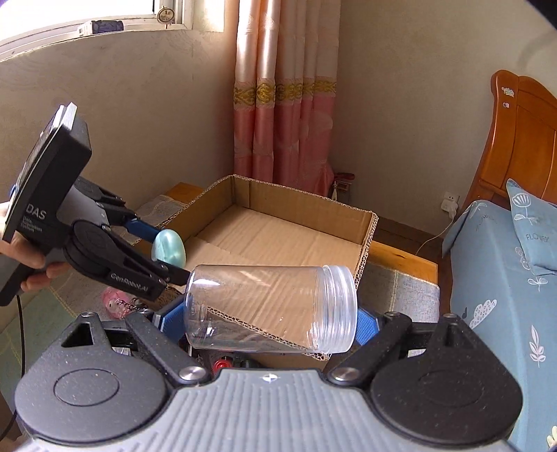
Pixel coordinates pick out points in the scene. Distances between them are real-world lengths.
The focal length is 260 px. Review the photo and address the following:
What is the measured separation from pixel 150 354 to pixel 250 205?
0.402 metres

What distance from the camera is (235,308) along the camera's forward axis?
118 millimetres

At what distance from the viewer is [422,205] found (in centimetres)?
118.2

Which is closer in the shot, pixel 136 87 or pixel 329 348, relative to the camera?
pixel 329 348

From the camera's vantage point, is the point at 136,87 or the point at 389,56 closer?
the point at 136,87

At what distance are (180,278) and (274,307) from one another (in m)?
0.140

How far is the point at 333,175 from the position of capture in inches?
48.49

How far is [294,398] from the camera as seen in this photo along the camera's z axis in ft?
0.161

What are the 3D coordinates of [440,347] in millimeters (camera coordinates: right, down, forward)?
(51, 33, 61)

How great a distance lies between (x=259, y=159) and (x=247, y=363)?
56.1cm

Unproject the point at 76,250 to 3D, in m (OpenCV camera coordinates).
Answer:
(-0.125, 0.007, 0.133)

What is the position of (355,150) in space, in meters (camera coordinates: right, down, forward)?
(0.421, -0.441, 1.188)

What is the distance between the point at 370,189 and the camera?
127.6 centimetres

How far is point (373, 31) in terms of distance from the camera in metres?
0.798

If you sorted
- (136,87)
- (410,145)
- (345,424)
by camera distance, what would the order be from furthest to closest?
1. (410,145)
2. (136,87)
3. (345,424)

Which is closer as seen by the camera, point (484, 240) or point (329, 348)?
point (329, 348)

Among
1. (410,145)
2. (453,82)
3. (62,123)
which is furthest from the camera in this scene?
(410,145)

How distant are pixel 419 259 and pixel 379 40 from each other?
102.6cm

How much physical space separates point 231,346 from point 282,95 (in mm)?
667

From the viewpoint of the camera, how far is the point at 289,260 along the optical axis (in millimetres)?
367

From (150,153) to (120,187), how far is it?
100 millimetres

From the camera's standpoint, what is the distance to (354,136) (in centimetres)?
114.9

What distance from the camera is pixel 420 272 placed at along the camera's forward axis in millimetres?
371
